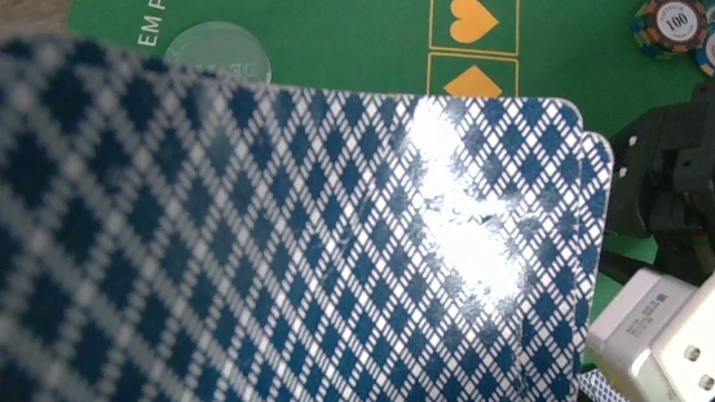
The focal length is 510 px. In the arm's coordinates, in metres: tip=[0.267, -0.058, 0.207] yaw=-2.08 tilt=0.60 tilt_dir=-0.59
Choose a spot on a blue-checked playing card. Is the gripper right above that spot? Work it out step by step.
Blue-checked playing card: at (277, 292)
Spot straight below the gripper: (422, 381)
Offset right in the picture ≈ -0.016 m
Offset up in the picture ≈ 0.017 m
Picture right, in the arm's axes = (cos(yaw), sin(yaw)) = (cos(-2.08), sin(-2.08)) = (-0.487, -0.873)
Picture up, in the arm's axes = (-sin(yaw), cos(yaw)) = (0.873, -0.487)
Move = offset right × picture right + offset up × picture up = -0.016 × (-0.487, -0.873) + 0.017 × (0.873, -0.487) = (0.023, 0.006) m
New position = tip + move = (0.267, -0.058) + (0.023, 0.006) = (0.290, -0.052) m
Distance to move = √(0.023² + 0.006²) = 0.024 m
Lined up (within 0.02 m)? 0.024 ≥ 0.02, so no
